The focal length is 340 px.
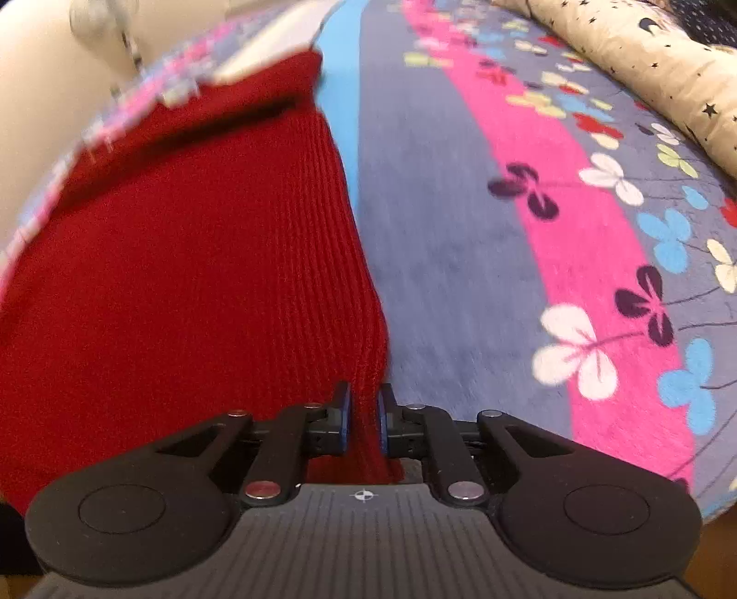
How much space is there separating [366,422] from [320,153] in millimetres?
220

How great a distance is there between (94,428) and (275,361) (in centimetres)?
12.8

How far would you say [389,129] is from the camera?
31.4 cm

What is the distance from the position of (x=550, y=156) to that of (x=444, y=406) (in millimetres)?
256

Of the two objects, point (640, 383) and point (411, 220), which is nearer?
point (640, 383)

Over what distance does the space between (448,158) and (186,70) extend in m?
0.844

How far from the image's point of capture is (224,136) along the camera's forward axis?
12.77 inches

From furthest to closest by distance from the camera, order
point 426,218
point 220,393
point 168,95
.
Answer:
point 168,95 → point 426,218 → point 220,393

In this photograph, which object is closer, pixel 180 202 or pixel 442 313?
pixel 442 313

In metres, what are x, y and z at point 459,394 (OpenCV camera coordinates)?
(0.051, 0.046, 0.178)

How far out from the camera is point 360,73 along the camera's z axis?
419 mm

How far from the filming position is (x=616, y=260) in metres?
0.207

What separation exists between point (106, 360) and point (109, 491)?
176 millimetres

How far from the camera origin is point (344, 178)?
250 mm

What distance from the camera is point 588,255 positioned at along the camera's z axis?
0.212 metres

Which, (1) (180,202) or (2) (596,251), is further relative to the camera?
(1) (180,202)

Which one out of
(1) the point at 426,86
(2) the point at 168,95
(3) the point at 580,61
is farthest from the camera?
(2) the point at 168,95

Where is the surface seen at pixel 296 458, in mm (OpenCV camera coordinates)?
(-14, 32, 69)

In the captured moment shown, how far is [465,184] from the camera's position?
257 mm

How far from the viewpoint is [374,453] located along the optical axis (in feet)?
0.443

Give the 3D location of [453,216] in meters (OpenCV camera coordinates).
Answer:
(0.065, -0.066, 0.239)

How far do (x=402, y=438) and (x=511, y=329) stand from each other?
130 millimetres

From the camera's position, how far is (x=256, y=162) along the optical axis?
0.267 m
